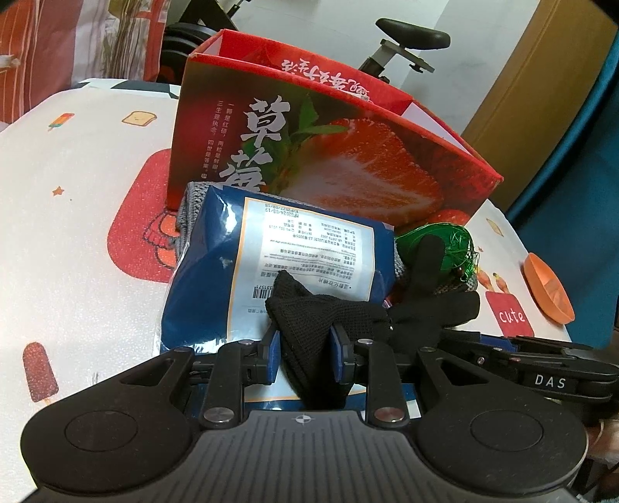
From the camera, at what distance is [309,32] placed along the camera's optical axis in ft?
2.821

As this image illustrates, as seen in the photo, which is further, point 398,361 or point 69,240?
point 69,240

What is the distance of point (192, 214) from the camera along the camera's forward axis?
176mm

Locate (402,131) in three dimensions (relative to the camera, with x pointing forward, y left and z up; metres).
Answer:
(0.191, -0.073, 0.095)

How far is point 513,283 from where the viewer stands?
372 mm

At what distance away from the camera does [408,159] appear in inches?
8.31

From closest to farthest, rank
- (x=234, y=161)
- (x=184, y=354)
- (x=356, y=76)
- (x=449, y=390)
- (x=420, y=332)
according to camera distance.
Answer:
1. (x=449, y=390)
2. (x=184, y=354)
3. (x=420, y=332)
4. (x=234, y=161)
5. (x=356, y=76)

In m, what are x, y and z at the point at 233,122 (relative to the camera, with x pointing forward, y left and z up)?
(0.169, 0.046, 0.089)

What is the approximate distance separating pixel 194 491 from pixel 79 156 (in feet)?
1.019

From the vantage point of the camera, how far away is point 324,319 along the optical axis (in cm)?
14.1

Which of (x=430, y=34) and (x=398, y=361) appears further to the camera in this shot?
(x=430, y=34)

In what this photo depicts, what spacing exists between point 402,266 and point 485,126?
64.4 cm

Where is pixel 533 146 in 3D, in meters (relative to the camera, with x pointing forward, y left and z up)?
(0.614, -0.691, 0.338)

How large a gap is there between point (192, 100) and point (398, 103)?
34.4 centimetres

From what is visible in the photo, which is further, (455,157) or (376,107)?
(455,157)

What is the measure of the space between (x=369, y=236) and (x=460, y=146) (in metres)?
0.213

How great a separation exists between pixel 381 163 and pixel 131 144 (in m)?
0.255

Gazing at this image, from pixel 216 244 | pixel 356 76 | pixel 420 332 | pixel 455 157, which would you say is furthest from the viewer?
pixel 356 76

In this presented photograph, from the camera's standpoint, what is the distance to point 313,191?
223 mm

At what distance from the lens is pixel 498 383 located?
61 millimetres

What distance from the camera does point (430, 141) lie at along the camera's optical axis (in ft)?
0.654

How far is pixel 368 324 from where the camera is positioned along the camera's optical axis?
0.502 ft

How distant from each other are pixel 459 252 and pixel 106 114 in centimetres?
43.6
